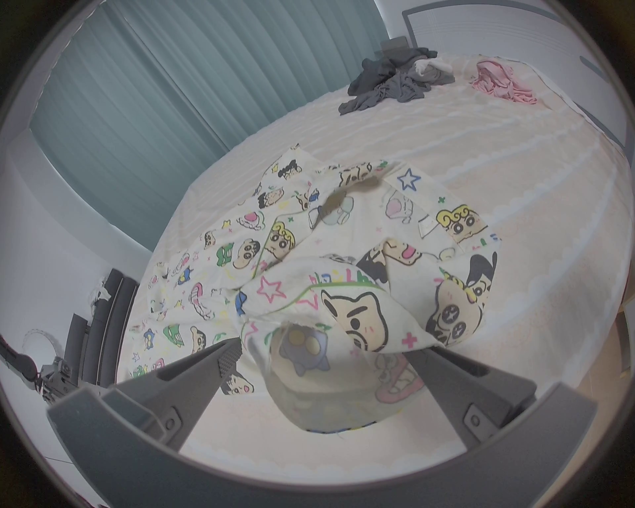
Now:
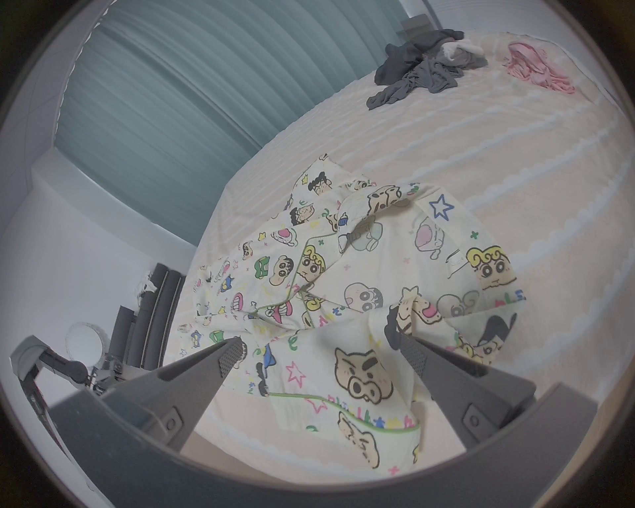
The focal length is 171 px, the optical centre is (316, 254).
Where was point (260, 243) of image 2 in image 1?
[224, 230]
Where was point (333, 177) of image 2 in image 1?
[303, 164]
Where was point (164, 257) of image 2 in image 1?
[120, 262]
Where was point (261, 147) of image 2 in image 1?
[229, 150]
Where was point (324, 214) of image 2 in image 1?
[294, 195]
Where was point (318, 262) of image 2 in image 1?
[288, 237]
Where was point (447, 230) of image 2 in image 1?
[416, 199]
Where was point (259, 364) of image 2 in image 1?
hidden
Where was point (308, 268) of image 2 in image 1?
[276, 243]
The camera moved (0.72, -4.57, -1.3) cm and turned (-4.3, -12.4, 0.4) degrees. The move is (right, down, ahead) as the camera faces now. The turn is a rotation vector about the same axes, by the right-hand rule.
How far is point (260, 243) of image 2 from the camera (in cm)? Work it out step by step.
In image 1: (224, 230)
Lens distortion: too large to triangulate
Estimated depth ≈ 33.9 cm
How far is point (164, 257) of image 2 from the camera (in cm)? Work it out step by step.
In image 1: (120, 262)
Lens distortion: too large to triangulate
Estimated depth ≈ 172.7 cm
